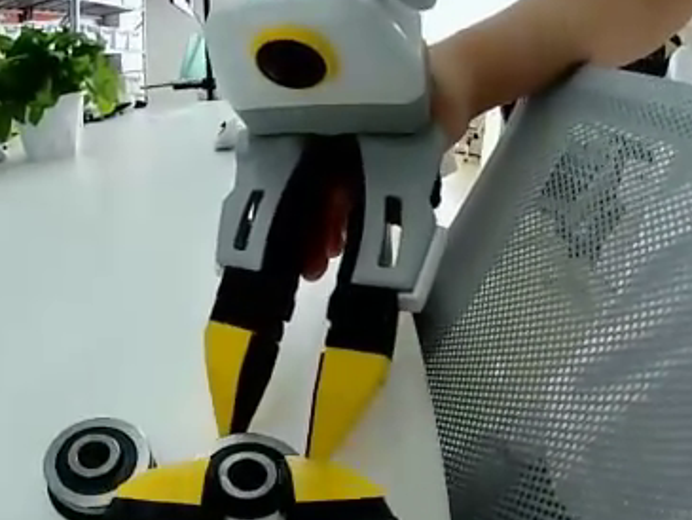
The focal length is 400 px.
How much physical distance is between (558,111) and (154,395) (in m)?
0.276

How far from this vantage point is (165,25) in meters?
4.456

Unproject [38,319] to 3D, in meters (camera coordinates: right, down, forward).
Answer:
(-0.190, 0.037, 0.195)

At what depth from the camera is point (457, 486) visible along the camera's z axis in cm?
18.2

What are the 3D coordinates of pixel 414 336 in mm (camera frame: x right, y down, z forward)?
(41, 44, 229)

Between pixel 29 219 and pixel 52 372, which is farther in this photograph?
pixel 29 219

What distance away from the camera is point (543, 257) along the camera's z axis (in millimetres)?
204

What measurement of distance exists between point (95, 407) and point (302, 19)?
178mm

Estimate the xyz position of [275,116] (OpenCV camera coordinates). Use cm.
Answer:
(-2.5, -5.5, 14.6)

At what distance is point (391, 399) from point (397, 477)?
4.4 centimetres

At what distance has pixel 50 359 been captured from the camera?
167mm

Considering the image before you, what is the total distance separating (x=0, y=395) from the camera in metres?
0.135

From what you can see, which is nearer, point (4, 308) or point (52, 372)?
point (52, 372)

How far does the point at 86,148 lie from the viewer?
0.698 m

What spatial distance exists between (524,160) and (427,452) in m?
0.179

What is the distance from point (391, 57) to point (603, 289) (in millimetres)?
141

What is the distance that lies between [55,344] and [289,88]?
0.609ft

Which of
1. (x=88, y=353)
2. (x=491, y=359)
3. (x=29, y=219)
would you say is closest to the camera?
(x=88, y=353)

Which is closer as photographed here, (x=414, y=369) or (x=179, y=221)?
(x=414, y=369)

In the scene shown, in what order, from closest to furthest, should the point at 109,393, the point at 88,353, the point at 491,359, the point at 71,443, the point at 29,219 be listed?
the point at 71,443 < the point at 109,393 < the point at 88,353 < the point at 491,359 < the point at 29,219

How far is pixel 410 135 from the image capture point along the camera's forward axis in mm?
150

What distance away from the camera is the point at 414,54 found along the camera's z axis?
4.79 inches

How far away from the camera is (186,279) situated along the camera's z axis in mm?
259
